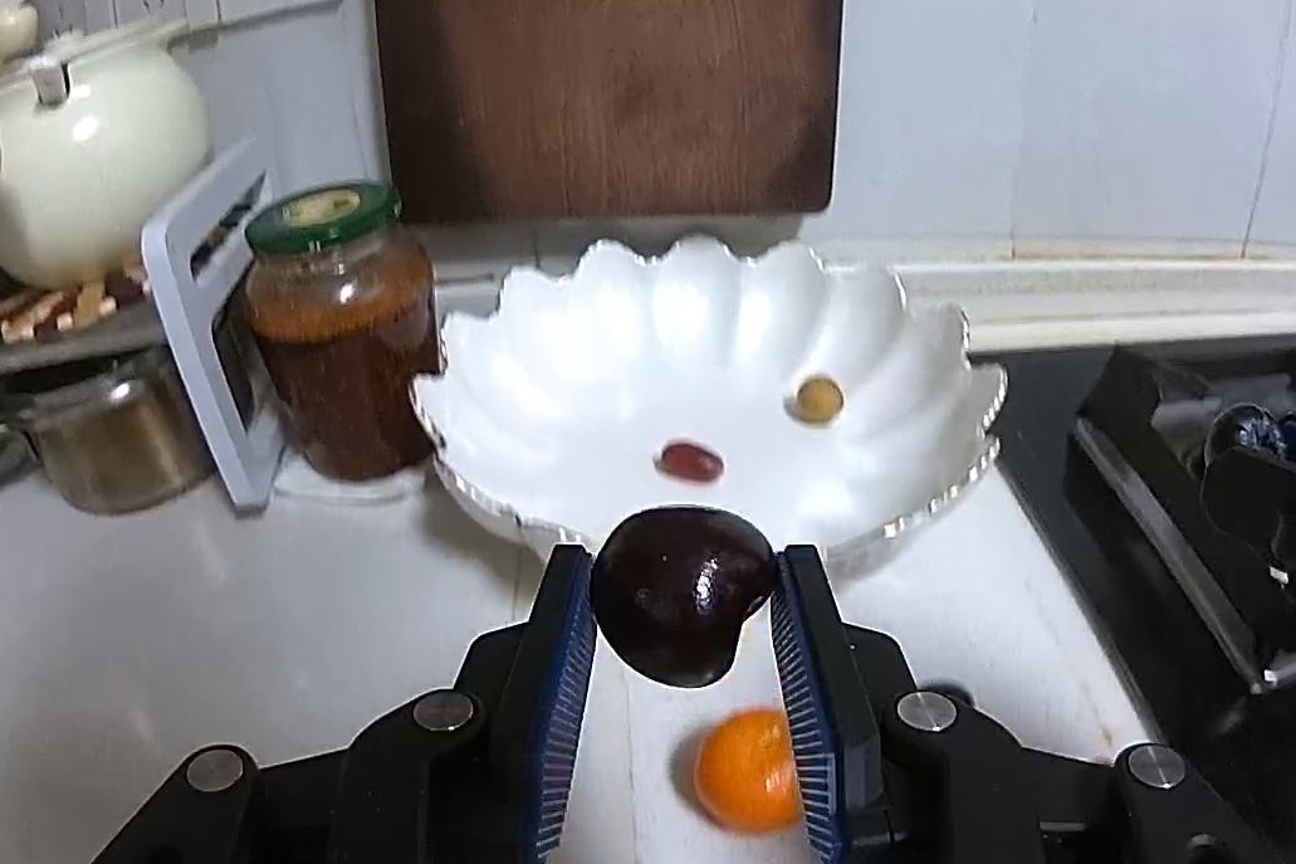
Side to side, the width of the plum at (686, 610) is about 1.0 inches.
Seen from the camera, the plum at (686, 610) lies at a depth of 4.3 inches.
The bowl at (932, 384) and the plum at (686, 610) sit about 12.9 inches from each other.
The camera sees the bowl at (932, 384) at a depth of 16.0 inches.
